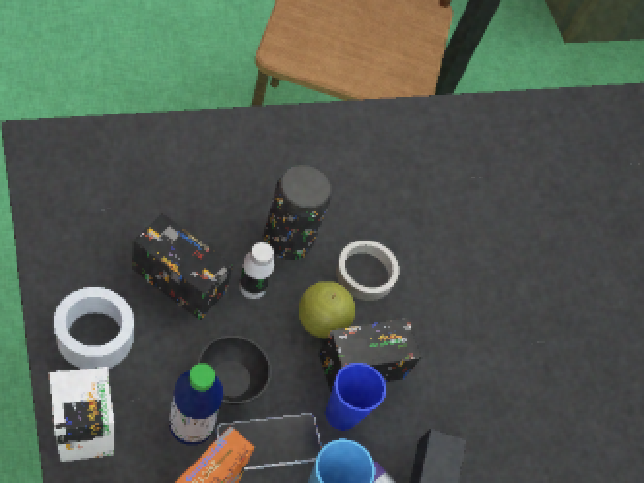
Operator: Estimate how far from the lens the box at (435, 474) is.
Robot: ~108.1 centimeters.
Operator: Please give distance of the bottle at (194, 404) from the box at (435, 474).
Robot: ~34.2 centimeters.
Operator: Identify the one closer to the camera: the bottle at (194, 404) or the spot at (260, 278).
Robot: The bottle at (194, 404).
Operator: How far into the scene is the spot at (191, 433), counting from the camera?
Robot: ~104.1 centimeters.
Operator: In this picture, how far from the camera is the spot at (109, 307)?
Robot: ~113.5 centimeters.
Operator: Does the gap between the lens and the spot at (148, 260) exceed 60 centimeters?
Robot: Yes.
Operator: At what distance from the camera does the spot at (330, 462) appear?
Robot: ~105.9 centimeters.
